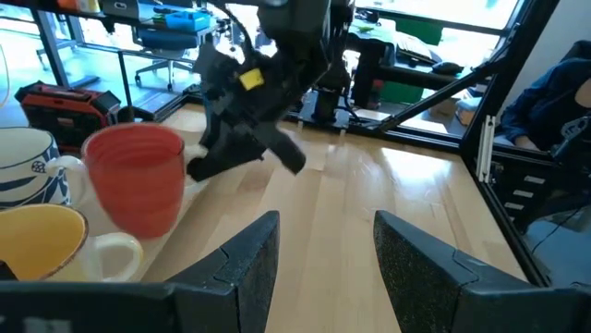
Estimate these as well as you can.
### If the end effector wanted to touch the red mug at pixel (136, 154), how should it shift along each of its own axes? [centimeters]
Left 18.9 centimeters; down 4.0 centimeters; forward 21.5 centimeters

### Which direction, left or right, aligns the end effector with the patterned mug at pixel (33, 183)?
Left

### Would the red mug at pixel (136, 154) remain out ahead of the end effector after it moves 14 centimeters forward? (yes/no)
Yes

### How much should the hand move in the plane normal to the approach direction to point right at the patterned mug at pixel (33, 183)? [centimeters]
Left 26.8 centimeters; down 5.6 centimeters

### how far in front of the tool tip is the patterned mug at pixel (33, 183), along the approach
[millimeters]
About 169 millimeters

